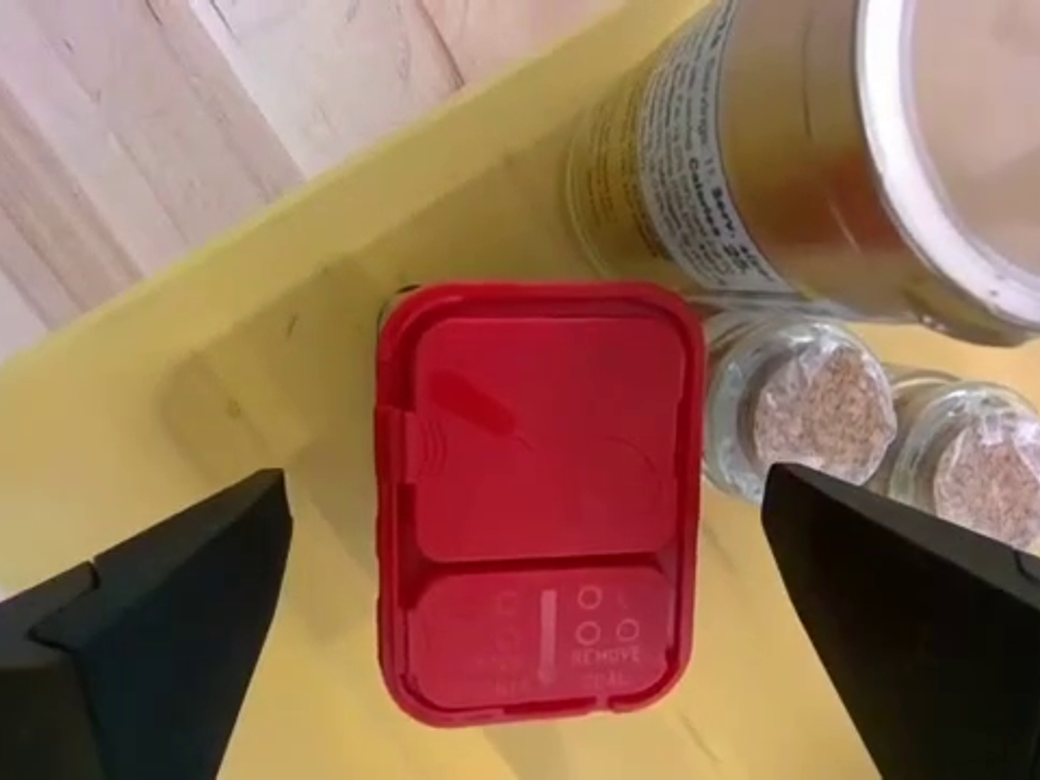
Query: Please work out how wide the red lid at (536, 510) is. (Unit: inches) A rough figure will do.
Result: About 2in
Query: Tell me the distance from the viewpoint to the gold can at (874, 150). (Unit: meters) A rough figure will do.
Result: About 0.07m
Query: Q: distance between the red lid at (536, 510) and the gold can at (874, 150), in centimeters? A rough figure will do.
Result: About 6cm
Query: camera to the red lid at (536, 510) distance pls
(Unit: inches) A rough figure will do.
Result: About 4in
